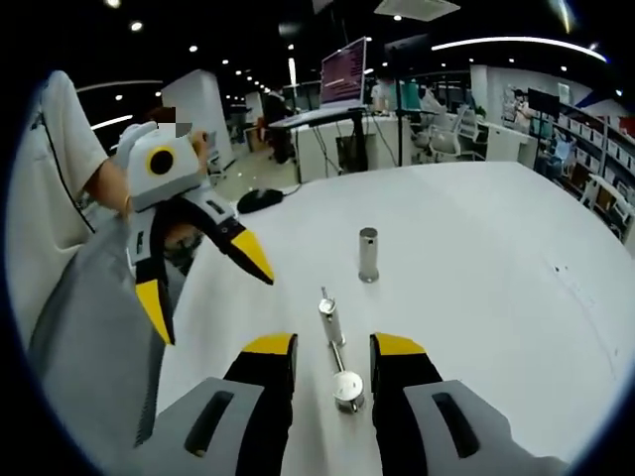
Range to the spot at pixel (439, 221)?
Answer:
roughly 12.9 inches
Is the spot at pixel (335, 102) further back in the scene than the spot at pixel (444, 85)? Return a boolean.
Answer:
false
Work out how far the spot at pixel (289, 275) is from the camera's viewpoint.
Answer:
roughly 10.9 inches
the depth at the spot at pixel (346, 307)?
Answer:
roughly 8.8 inches
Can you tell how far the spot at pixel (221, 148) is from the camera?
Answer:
roughly 144.2 inches
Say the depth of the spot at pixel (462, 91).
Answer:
roughly 141.0 inches
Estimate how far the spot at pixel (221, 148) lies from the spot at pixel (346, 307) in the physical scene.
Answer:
roughly 180.0 inches
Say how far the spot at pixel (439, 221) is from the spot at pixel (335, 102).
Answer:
roughly 23.1 inches
